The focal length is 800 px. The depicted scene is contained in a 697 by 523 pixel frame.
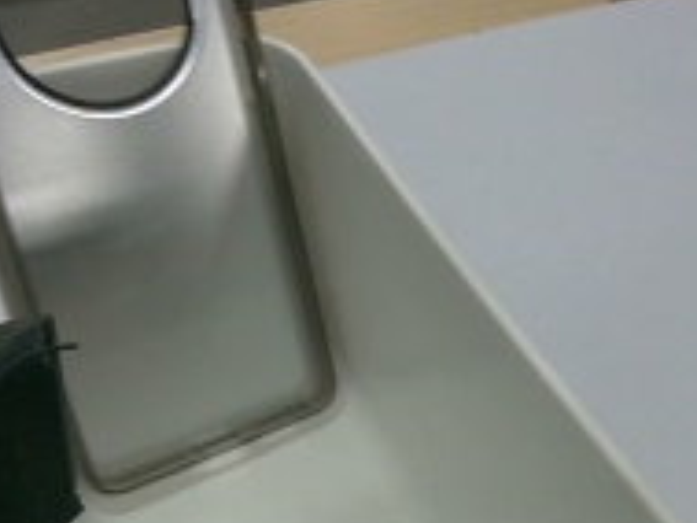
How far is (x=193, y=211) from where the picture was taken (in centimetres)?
23.0

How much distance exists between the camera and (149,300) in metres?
0.23

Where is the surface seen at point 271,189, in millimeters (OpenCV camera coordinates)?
(-23, -21, 239)

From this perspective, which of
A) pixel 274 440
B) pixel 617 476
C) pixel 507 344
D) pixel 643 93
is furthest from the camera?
pixel 643 93

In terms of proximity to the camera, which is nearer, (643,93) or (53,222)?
(53,222)

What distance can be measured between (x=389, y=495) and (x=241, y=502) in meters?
0.04

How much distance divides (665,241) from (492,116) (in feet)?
0.34

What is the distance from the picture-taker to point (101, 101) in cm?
22.2

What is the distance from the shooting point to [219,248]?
235 mm

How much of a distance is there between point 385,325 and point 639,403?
0.11 metres

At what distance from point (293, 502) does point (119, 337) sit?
0.07 m

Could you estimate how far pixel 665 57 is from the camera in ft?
1.43

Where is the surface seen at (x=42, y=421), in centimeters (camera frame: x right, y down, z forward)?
(-3.2, 1.7, 8.5)

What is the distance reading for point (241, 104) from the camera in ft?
0.77

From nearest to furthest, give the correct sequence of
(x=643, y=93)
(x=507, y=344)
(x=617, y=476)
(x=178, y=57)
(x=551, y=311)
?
1. (x=617, y=476)
2. (x=507, y=344)
3. (x=178, y=57)
4. (x=551, y=311)
5. (x=643, y=93)

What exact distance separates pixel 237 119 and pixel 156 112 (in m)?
0.02

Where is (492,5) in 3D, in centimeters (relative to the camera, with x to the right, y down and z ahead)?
(9.1, -16.1, 50.5)

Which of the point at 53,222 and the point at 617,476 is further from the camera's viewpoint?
the point at 53,222

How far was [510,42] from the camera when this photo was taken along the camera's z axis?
0.43 m

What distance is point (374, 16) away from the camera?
19.11 inches

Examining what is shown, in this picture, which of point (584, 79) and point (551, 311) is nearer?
point (551, 311)

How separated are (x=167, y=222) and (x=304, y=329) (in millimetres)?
54

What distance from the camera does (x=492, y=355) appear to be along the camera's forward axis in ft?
0.57
